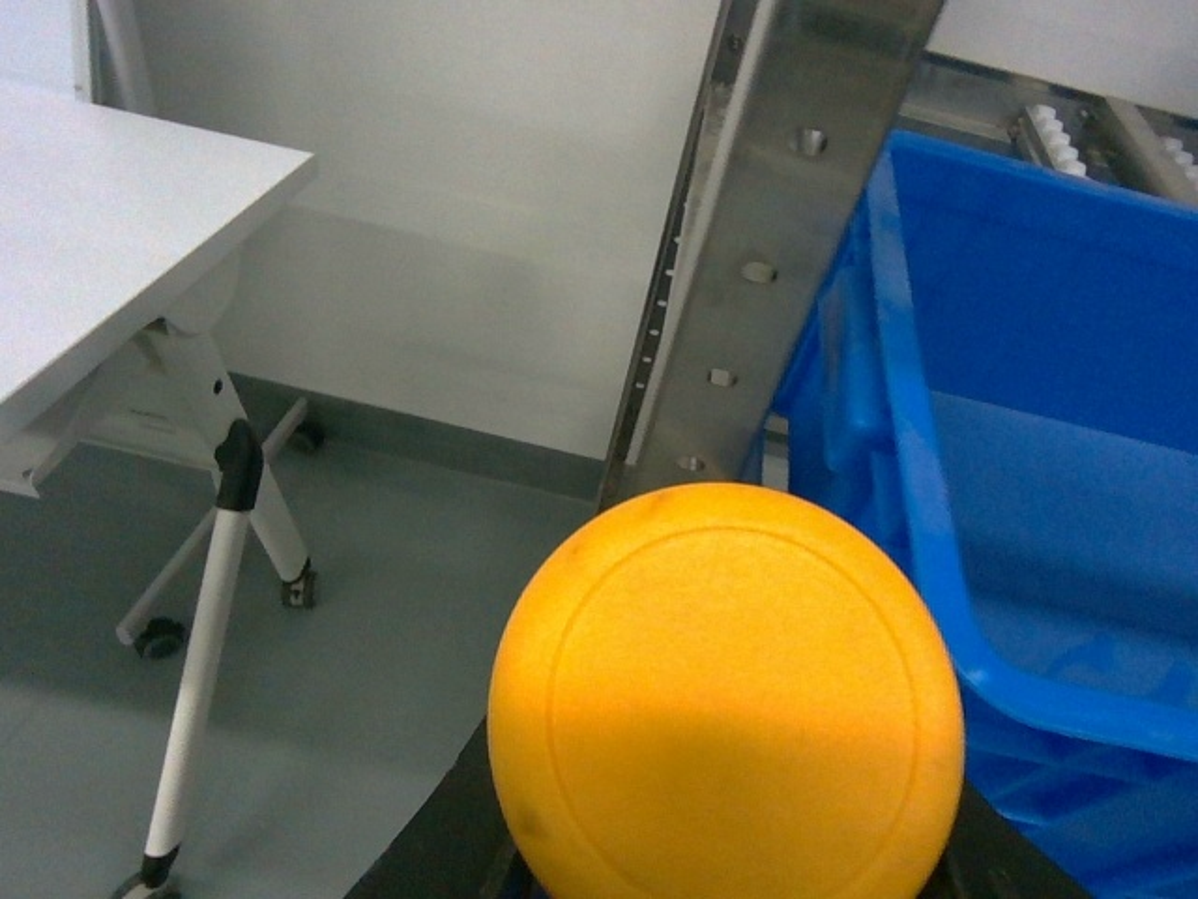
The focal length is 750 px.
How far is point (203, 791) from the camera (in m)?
0.962
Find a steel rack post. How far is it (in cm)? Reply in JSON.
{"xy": [768, 244], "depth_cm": 27.9}
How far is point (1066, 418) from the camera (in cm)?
52.5
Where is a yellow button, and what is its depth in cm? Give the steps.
Pixel: (727, 693)
Edges: (489, 691), (957, 691)
Span in the image = 957 - 489 = 468 px
True span ~ 4.1 cm
Distance from the camera = focal length * true span / span in the image = 750 * 4.1 / 468 = 6.6 cm
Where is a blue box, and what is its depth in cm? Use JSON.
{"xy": [1049, 469], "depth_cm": 49.4}
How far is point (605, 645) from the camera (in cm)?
6.5
